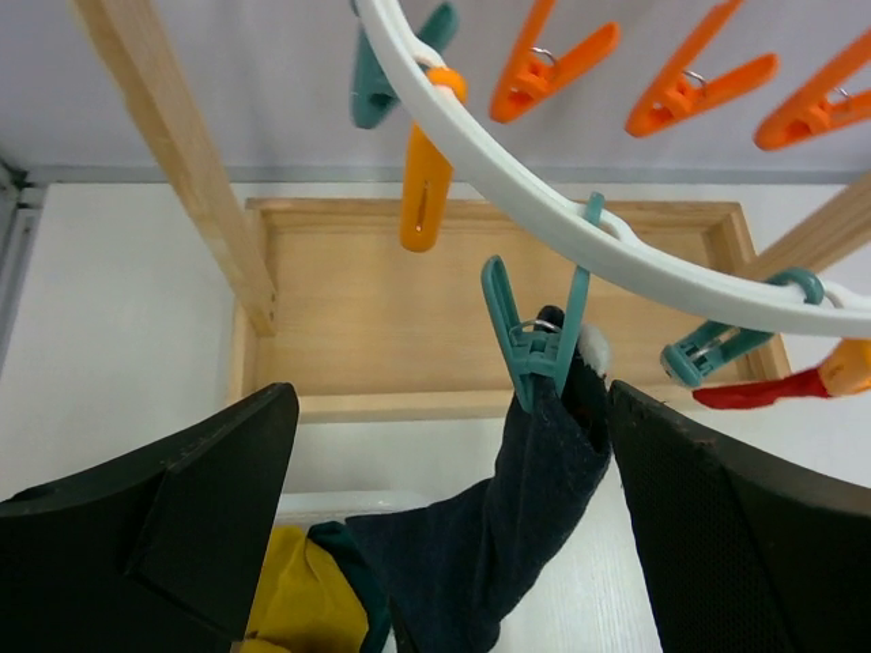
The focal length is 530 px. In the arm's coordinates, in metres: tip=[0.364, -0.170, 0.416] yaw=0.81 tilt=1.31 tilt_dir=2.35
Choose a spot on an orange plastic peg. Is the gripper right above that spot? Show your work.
Orange plastic peg: at (806, 116)
Going straight down, the gripper lands at: (407, 511)
Error right in the picture ≈ 0.150 m
Error up in the picture ≈ 0.128 m
Picture right, in the arm's axes = (cos(yaw), sin(yaw)) = (cos(0.81), sin(0.81)) = (0.689, 0.724)
Picture up, in the arm's axes = (-sin(yaw), cos(yaw)) = (-0.724, 0.689)
Move = error right * picture right + error up * picture up = 0.150 * (0.689, 0.724) + 0.128 * (-0.724, 0.689) = (0.011, 0.197) m
Goal = tip + move = (0.364, -0.170) + (0.011, 0.197) = (0.375, 0.027) m
Distance to move = sqrt(0.011^2 + 0.197^2) = 0.197 m
Lined up (within 0.02 m)? 0.197 >= 0.02, so no
